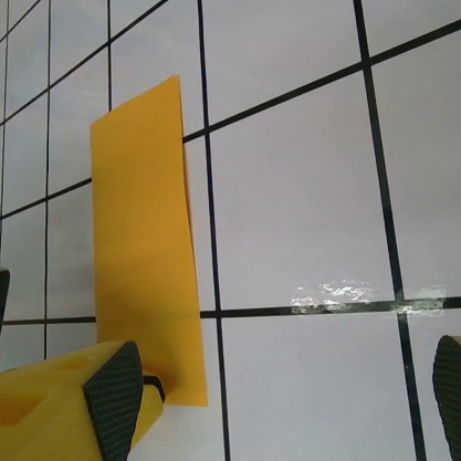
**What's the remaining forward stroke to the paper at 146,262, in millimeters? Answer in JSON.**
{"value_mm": 155}

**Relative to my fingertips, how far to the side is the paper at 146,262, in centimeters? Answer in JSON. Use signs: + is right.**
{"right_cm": -8.4}

